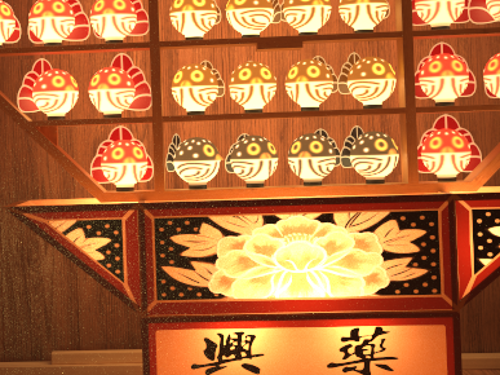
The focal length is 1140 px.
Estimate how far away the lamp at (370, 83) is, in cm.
334.9
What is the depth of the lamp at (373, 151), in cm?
334.8
